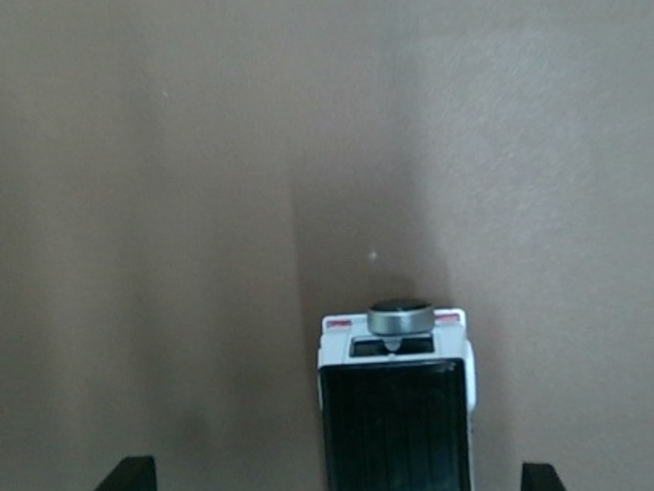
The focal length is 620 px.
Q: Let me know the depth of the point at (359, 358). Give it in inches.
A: Close to 7.1 inches.
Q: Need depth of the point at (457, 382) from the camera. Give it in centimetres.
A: Depth: 17.4 centimetres.
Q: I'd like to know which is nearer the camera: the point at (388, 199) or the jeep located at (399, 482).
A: The jeep located at (399, 482) is closer to the camera.
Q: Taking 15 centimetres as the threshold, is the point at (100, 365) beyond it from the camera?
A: yep
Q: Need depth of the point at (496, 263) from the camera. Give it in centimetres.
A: About 22.3 centimetres from the camera.
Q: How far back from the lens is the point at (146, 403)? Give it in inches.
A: 9.6 inches from the camera.
